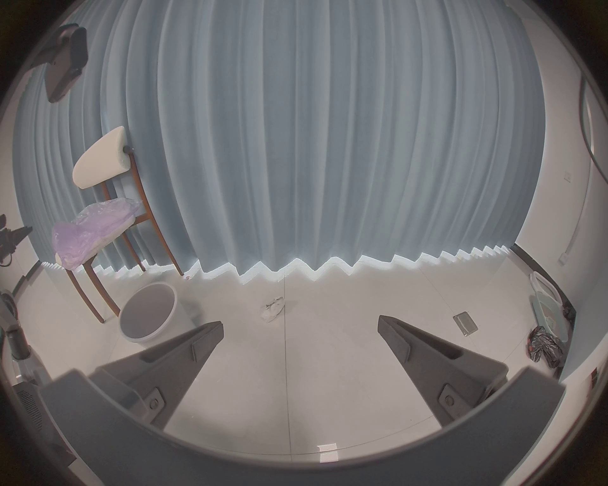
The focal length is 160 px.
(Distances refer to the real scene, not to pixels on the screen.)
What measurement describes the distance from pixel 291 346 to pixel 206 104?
877mm

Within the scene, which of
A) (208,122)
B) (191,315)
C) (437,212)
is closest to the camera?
(208,122)

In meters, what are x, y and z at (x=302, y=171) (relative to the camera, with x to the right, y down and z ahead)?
(-0.003, -0.282, 0.612)

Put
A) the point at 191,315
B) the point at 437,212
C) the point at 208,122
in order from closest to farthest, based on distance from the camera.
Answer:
the point at 208,122 → the point at 191,315 → the point at 437,212

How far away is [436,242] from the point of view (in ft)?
2.702

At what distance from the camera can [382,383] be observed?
0.396 metres

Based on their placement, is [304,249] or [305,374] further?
[304,249]

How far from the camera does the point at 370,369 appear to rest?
44.5 cm

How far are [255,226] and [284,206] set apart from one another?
7.06 inches

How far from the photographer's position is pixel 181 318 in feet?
1.356

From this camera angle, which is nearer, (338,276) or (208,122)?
(208,122)

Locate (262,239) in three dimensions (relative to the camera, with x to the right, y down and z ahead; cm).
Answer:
(-19.3, -1.8, 76.1)

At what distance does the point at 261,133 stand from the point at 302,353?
2.490ft

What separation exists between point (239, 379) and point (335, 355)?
1.097 feet

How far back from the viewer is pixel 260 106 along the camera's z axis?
16.66 inches

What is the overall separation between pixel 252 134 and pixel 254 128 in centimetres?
2.5

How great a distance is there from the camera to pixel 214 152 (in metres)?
0.483

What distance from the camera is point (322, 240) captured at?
75.5 cm

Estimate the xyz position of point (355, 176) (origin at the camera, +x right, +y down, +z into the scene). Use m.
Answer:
(0.209, -0.272, 0.619)

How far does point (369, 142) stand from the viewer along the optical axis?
53.2cm

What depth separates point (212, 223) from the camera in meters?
0.724

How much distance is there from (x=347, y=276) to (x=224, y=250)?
661 millimetres

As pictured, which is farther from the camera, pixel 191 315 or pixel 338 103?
pixel 191 315
